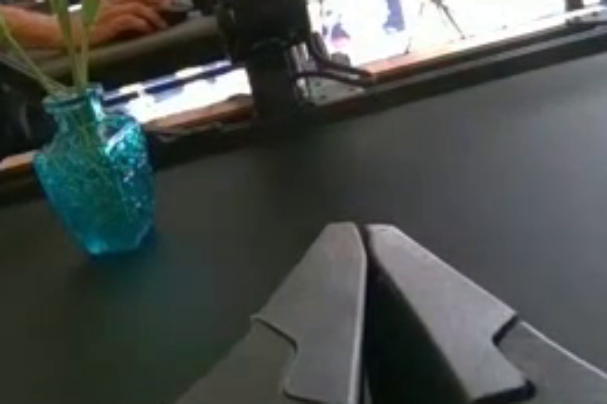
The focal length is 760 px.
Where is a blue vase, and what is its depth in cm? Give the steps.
Pixel: (92, 164)
Endpoints: (77, 92), (111, 252)
Apparent size = √((111 - 77)² + (252 - 92)²) = 164 px
Real size ≈ 12.7 cm
Depth = focal length · real size / apparent size = 760 · 12.7 / 164 = 58.9 cm
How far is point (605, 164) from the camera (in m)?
0.537
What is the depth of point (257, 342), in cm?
6.9
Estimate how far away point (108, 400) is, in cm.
41.8
